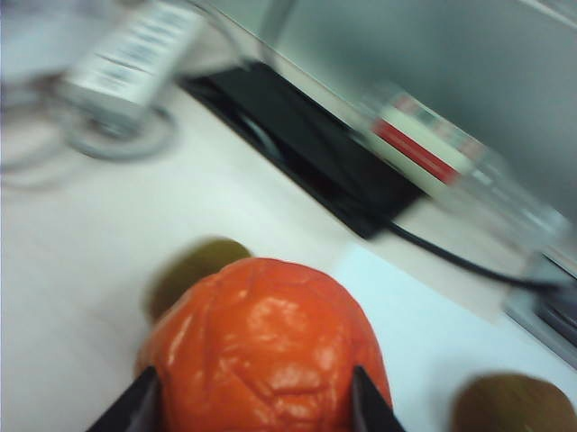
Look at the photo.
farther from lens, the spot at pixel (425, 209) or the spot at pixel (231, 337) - the spot at pixel (425, 209)
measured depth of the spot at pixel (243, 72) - 447 millimeters
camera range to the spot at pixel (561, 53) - 318 millimeters
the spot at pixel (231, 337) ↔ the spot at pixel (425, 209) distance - 322 millimeters
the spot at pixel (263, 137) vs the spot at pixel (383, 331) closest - the spot at pixel (383, 331)
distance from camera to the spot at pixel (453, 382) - 273 millimeters
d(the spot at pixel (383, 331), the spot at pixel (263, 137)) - 208 millimeters
